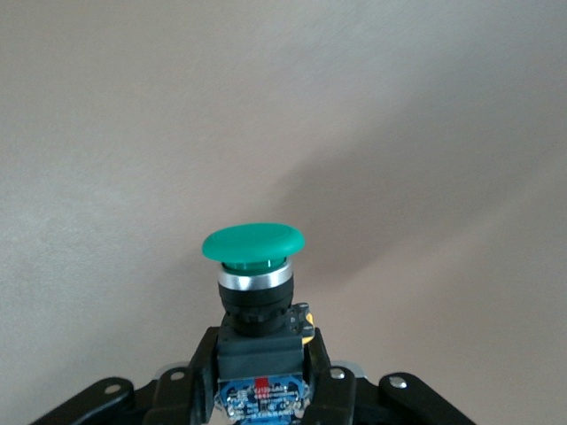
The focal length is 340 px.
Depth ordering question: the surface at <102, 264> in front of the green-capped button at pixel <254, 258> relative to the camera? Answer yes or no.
No
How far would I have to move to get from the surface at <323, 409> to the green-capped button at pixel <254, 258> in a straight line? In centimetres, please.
Approx. 5.3 centimetres
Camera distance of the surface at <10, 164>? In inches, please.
Approx. 7.2 inches
